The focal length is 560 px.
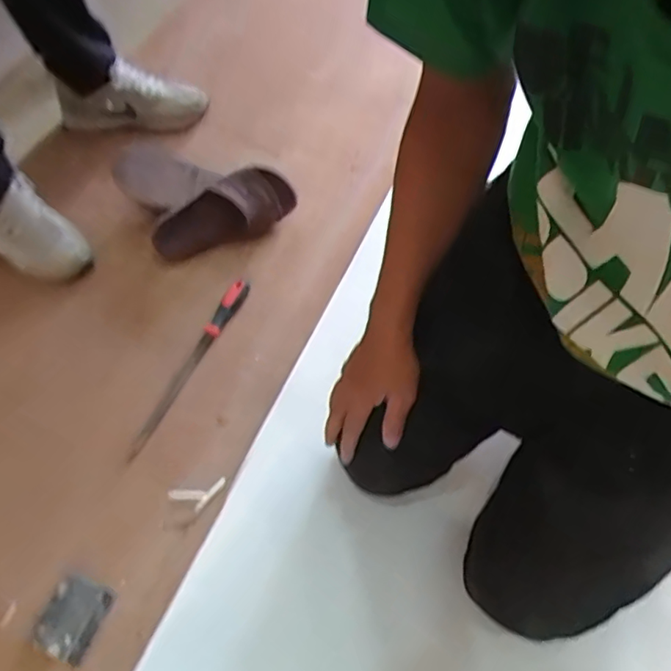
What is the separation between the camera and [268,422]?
74.5cm

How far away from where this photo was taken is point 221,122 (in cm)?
104.4

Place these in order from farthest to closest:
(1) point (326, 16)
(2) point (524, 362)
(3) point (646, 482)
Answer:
(1) point (326, 16) → (2) point (524, 362) → (3) point (646, 482)

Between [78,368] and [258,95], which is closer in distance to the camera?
[78,368]

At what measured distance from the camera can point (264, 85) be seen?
3.781 feet

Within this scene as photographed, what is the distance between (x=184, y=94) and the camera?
3.532 feet

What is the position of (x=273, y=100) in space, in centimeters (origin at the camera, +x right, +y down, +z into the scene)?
(-12.4, -47.1, 111.5)

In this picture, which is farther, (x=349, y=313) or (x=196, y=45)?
(x=196, y=45)

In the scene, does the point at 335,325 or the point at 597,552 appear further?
the point at 335,325

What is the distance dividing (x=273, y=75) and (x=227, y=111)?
209 mm

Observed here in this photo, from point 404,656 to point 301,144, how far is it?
0.830 metres

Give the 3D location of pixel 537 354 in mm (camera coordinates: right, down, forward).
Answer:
(206, 20, 569)

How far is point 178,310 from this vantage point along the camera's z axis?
83.5 cm

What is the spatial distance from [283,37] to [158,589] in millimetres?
1230

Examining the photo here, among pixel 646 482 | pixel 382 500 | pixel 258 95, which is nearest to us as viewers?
pixel 646 482

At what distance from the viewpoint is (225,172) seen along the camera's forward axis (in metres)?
0.952

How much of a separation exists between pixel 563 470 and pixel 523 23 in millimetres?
405

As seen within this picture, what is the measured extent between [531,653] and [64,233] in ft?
2.870

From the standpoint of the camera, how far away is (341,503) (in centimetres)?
65.8

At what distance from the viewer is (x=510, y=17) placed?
27.5 cm

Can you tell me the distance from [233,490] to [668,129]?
23.97 inches

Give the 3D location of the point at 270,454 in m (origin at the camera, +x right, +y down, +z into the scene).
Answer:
(-0.085, 0.157, 0.731)

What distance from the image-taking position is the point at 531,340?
57.2cm
